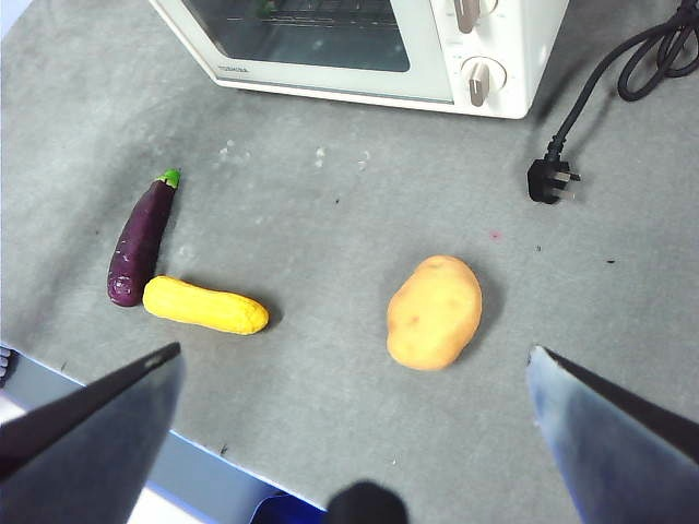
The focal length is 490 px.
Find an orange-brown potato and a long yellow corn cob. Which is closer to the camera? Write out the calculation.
Orange-brown potato: pixel (436, 311), depth ~ 35.3 cm
Long yellow corn cob: pixel (205, 305), depth ~ 44.4 cm
Depths: 35.3 < 44.4
Answer: orange-brown potato
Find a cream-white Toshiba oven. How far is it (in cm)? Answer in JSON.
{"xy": [371, 45], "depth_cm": 42.4}
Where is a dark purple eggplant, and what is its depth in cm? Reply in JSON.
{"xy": [140, 241], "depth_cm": 51.2}
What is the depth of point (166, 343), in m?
0.49
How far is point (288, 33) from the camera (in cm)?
45.7
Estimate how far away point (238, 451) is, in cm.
41.7
